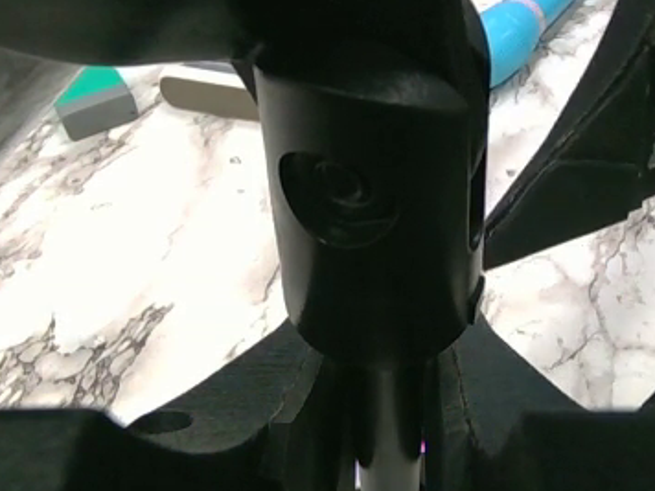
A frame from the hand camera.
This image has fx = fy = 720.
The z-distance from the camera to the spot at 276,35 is 0.066 m.
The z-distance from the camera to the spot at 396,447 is 0.104 m.
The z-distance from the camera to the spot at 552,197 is 0.215 m.
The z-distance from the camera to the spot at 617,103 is 0.198 m.
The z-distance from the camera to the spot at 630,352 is 0.351 m.
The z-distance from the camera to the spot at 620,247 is 0.390 m.
